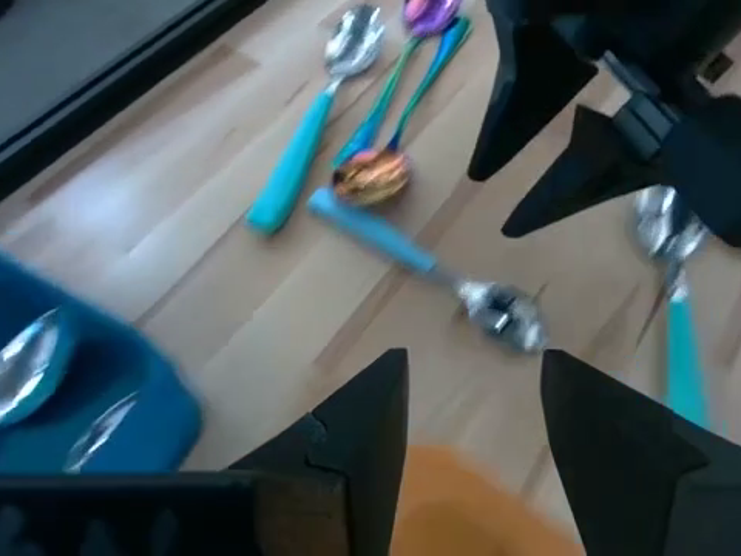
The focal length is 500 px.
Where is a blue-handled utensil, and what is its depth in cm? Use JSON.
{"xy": [504, 311], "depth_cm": 26.3}
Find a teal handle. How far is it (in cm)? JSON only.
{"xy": [269, 210], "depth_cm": 28.4}
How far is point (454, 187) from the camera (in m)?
0.305
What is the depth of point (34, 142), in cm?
31.2
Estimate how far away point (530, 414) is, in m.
0.239
